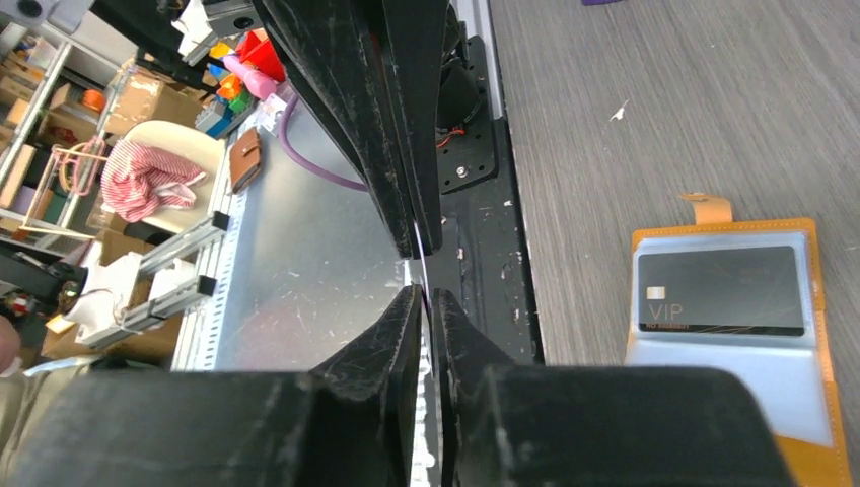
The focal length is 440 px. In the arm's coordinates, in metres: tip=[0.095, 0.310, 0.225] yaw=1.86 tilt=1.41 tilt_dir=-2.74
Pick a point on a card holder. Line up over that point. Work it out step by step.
Card holder: at (726, 291)
Spot straight below the gripper: (604, 389)
Gap right in the image ≈ 0.087 m
Gap up in the image ≈ 0.047 m
Image right, in the arm's axes = (cos(yaw), sin(yaw)) = (cos(1.86), sin(1.86)) = (-0.285, 0.958)
Image up, in the arm's axes = (-sin(yaw), cos(yaw)) = (-0.958, -0.285)
Move = gap right × image right + gap up × image up = 0.087 × (-0.285, 0.958) + 0.047 × (-0.958, -0.285) = (-0.070, 0.070) m
Target = tip + move = (0.095, 0.310) + (-0.070, 0.070) = (0.025, 0.380) m
Distance to move = √((-0.070)² + 0.070²) = 0.099 m
Lined up before moving (within 0.02 m)? 0.099 ≥ 0.02, so no
